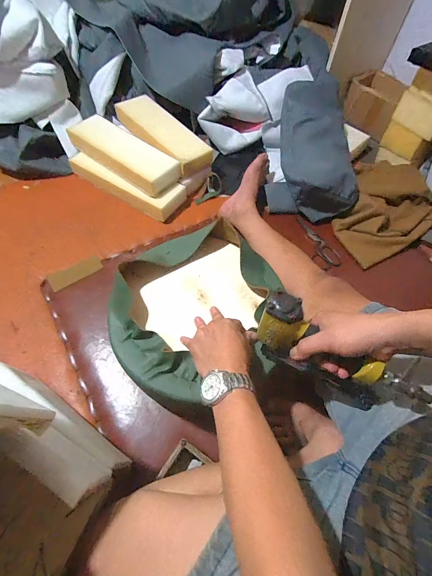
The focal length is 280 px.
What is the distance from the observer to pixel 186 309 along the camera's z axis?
54.6 cm

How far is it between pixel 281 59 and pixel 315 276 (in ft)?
2.587

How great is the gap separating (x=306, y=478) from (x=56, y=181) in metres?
1.036

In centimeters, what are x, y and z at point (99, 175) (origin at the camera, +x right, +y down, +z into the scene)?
(-35.3, -34.0, 85.8)

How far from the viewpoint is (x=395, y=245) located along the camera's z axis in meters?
0.831

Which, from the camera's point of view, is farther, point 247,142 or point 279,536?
point 247,142

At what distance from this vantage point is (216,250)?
612 millimetres

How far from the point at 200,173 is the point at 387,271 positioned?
0.625m

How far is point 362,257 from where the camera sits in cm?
82.8

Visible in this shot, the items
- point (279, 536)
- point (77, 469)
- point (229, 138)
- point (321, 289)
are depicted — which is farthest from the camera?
point (229, 138)

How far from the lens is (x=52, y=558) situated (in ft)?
1.277

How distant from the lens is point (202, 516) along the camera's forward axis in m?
0.349

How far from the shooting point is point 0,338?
652 millimetres

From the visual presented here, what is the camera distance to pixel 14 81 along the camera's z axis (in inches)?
30.92

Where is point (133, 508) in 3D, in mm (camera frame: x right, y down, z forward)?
(-104, 277, 357)

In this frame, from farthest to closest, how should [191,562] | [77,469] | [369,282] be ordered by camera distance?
[369,282], [77,469], [191,562]

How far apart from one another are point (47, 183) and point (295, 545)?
1074 mm

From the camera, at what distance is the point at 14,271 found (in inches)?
29.45

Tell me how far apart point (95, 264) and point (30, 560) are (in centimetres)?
59.5

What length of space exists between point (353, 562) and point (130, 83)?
4.185 ft

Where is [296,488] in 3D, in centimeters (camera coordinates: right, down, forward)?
(7.8, 19.5, 27.5)

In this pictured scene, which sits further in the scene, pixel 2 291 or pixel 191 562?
pixel 2 291
